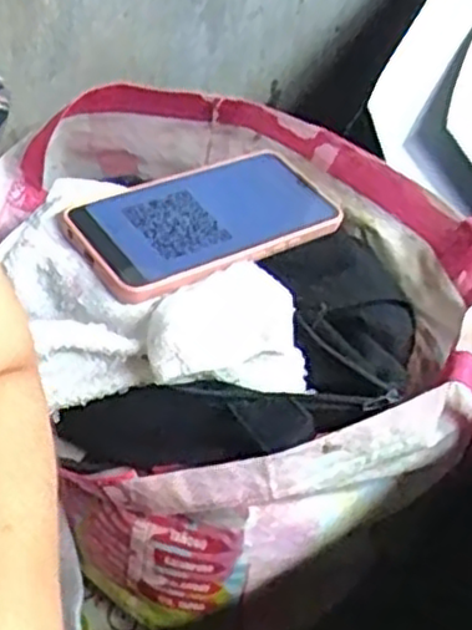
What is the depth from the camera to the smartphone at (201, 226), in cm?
49.3
